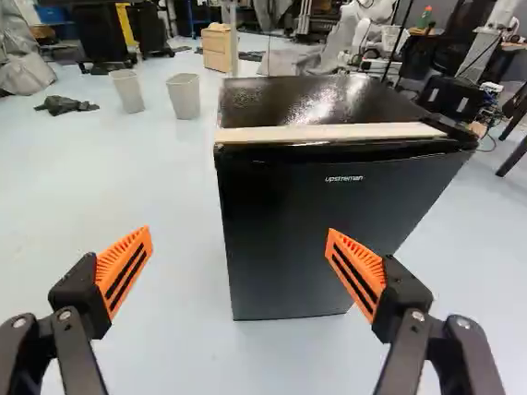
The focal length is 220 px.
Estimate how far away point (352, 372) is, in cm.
74.6
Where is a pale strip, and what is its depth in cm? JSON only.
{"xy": [334, 132], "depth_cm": 41.1}
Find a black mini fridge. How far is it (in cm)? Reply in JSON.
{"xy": [334, 193], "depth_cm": 43.8}
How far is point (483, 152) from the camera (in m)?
1.777
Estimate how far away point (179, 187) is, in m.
1.483
